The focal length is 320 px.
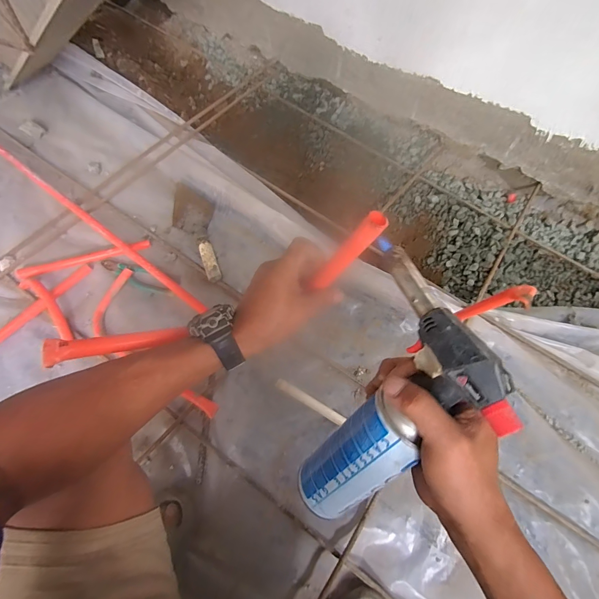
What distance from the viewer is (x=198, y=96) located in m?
1.155

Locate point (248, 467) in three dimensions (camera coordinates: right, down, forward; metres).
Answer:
(-0.104, 0.346, 0.664)

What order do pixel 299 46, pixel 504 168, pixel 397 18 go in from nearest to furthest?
1. pixel 397 18
2. pixel 504 168
3. pixel 299 46

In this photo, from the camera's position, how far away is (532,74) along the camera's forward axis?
77.6cm

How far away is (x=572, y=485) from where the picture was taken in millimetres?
633

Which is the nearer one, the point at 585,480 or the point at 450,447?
the point at 450,447

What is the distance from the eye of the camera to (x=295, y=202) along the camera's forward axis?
0.951m

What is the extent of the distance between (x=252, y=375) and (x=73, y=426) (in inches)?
18.78

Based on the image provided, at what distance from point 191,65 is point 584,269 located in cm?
148.6

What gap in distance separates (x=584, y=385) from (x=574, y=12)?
775 mm

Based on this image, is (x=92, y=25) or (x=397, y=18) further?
(x=92, y=25)

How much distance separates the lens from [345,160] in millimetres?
1013

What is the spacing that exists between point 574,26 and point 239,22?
3.386 ft

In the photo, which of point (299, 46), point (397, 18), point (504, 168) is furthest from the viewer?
point (299, 46)

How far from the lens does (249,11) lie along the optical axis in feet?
3.660

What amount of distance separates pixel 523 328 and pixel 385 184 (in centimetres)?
53.2

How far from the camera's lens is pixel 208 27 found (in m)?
1.261

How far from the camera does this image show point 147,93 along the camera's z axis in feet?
3.366

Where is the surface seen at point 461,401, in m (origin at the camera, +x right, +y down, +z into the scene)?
(0.126, 0.079, 0.252)

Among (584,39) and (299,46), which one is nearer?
(584,39)

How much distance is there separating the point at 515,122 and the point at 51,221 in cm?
127.2

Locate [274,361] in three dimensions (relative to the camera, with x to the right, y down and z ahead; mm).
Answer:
(-57, 144, 750)

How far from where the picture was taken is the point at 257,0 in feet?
3.499
